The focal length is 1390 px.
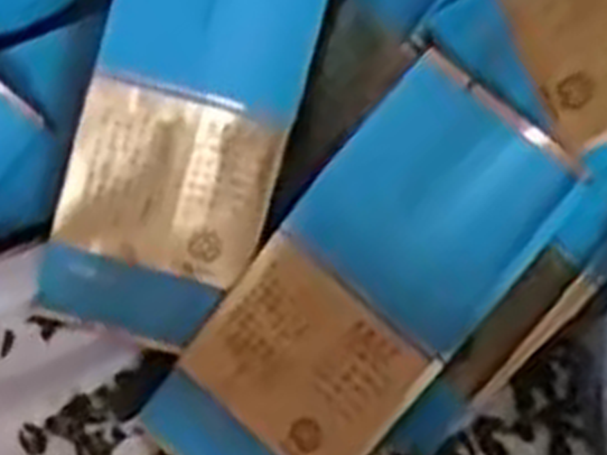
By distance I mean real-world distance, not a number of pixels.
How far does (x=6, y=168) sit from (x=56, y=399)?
6.7 cm

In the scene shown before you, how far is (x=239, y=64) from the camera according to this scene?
377 mm

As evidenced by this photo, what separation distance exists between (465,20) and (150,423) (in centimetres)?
14.0

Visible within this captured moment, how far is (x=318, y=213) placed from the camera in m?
0.37

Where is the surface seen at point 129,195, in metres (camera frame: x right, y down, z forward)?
(-0.047, -0.009, 0.375)

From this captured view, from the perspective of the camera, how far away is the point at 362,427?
362 mm

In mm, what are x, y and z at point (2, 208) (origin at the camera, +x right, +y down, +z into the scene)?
(-86, -5, 392)

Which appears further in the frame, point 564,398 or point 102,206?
point 564,398

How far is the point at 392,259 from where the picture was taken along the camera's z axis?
0.36m

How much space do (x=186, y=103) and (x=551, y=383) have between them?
0.455 feet

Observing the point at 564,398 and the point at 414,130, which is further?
the point at 564,398

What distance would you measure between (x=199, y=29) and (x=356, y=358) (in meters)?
0.10

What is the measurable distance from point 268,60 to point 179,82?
26 mm

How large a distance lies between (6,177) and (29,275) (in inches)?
1.19

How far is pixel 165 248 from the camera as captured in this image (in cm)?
37.4

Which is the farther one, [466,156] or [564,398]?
[564,398]

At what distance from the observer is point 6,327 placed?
14.80 inches

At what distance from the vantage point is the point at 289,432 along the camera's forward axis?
37.0 cm

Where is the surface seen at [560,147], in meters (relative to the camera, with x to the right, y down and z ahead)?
(0.064, -0.020, 0.354)

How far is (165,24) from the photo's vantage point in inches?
14.64

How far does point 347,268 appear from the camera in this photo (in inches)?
14.43
